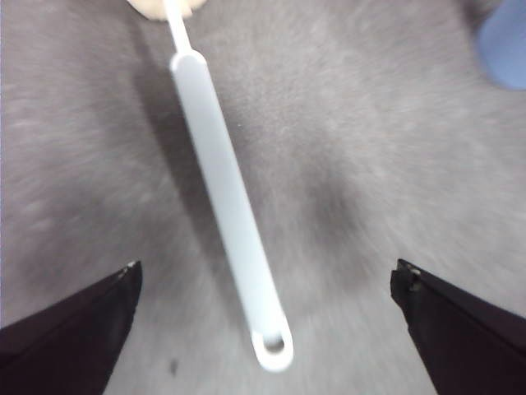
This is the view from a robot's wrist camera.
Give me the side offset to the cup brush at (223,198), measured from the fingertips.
About 2.4 cm to the left.

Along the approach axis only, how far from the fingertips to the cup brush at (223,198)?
6.7 cm along the approach axis.

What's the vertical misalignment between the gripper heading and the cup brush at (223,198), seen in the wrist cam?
Approximately 0.3 cm up.

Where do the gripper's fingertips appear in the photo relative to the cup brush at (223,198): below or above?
In the photo, the gripper's fingertips are below the cup brush at (223,198).

